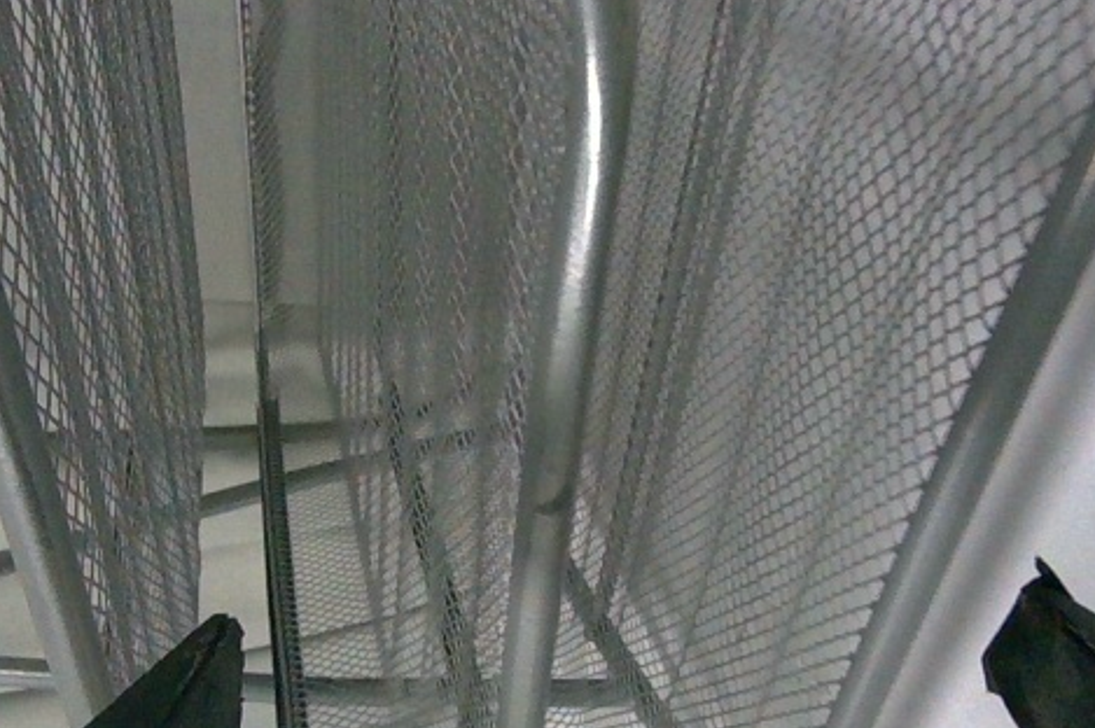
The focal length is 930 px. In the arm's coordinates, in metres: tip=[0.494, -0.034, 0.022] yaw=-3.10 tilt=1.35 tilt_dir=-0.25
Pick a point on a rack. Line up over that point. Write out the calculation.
Rack: at (554, 306)
Spot straight below the gripper: (582, 618)
Offset right in the image ~ 0.005 m (measured parallel to the ground, though from here the point appears left of the landing spot)
Offset up in the image ~ 0.035 m
Image right, in the arm's axes = (cos(yaw), sin(yaw)) = (cos(-3.10), sin(-3.10)) = (-0.999, -0.042)
Image up, in the arm's axes = (-sin(yaw), cos(yaw)) = (0.042, -0.999)
Move = offset right * image right + offset up * image up = 0.005 * (-0.999, -0.042) + 0.035 * (0.042, -0.999) = (-0.004, -0.035) m
Target = tip + move = (0.494, -0.034) + (-0.004, -0.035) = (0.490, -0.069) m
Length of the move = sqrt((-0.004)**2 + (-0.035)**2) = 0.035 m
Lined up before moving (within 0.02 m)? 0.035 >= 0.02, so no
